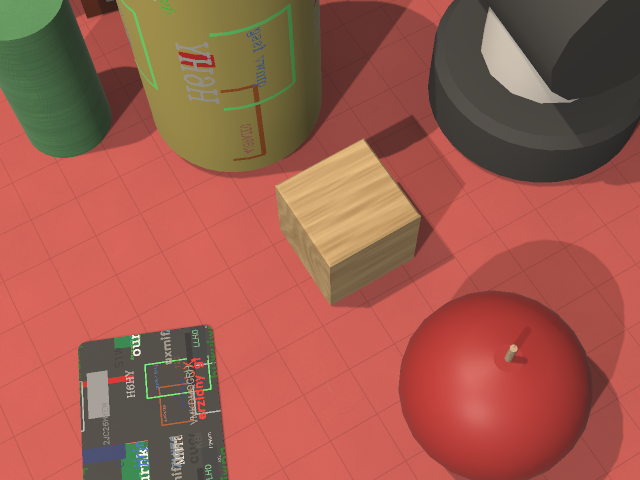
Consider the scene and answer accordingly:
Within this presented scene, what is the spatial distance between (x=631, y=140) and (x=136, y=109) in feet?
0.725

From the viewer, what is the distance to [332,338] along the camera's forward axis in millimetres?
384

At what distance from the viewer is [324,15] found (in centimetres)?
45.3

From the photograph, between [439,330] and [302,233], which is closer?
[439,330]

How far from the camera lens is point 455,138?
41.1 centimetres

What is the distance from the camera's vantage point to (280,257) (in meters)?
0.399

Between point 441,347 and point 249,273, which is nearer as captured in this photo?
point 441,347

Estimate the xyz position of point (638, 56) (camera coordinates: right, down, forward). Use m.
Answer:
(0.117, -0.068, 0.352)

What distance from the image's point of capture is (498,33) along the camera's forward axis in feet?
1.225

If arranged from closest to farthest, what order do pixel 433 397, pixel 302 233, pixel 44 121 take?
pixel 433 397
pixel 302 233
pixel 44 121

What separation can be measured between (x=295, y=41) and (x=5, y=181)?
0.152 meters

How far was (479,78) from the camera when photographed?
1.294 feet

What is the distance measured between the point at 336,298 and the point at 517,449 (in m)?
0.104

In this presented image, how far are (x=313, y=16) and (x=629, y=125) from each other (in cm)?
13.7

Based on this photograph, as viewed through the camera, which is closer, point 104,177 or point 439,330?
point 439,330

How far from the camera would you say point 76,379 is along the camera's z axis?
37.8 centimetres

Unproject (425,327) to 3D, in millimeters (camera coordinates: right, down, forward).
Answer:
(37, 31, 336)

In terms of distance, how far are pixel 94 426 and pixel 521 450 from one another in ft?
0.535

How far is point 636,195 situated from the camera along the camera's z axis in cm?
40.9

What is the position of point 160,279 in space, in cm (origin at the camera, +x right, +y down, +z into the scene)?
(-6.6, 1.6, 39.6)

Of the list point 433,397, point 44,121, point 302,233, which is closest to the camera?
point 433,397

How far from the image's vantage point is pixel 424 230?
15.90 inches

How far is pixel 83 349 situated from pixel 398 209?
13.8cm
